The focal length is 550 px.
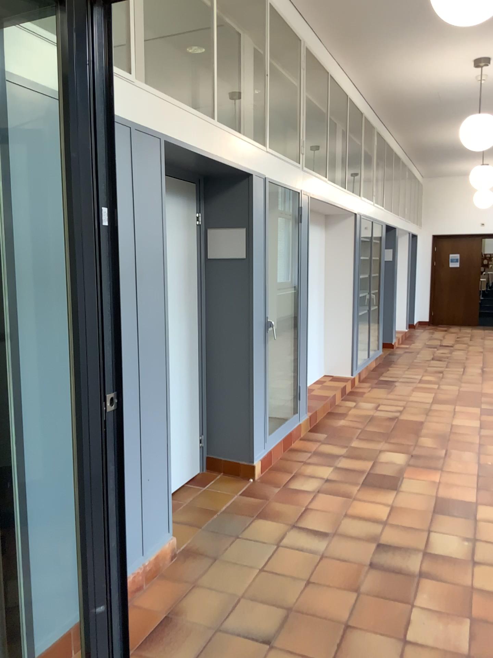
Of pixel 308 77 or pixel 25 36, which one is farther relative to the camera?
pixel 308 77

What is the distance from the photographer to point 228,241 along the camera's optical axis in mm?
3869

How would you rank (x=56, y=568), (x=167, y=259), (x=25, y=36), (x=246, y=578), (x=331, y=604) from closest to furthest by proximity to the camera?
(x=25, y=36), (x=56, y=568), (x=331, y=604), (x=246, y=578), (x=167, y=259)

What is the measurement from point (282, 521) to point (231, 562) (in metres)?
0.54

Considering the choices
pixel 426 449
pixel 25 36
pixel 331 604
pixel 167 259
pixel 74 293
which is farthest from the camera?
pixel 426 449

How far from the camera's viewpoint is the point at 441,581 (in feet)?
8.74

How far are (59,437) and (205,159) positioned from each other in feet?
6.72

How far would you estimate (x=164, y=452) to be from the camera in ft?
8.87

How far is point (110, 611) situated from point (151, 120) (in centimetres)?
201

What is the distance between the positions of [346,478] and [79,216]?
304 cm

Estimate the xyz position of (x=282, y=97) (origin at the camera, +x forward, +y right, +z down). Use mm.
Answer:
(4383, 297, -1799)

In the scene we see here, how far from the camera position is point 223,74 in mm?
3320

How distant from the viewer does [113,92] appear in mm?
2344

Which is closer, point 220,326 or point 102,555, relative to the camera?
point 102,555

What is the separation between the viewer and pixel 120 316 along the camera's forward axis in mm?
2449

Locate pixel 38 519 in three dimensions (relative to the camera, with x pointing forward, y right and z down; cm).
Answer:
(203, -77, 74)

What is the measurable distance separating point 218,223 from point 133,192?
1413 mm

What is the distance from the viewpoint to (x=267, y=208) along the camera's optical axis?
4.39 metres

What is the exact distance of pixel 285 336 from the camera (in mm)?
4855

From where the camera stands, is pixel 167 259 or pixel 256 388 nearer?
pixel 167 259

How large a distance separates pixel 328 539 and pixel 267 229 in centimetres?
235

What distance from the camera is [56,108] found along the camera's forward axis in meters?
1.98

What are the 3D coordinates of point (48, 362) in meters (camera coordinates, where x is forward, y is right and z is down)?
(2.09, -0.75, 0.16)
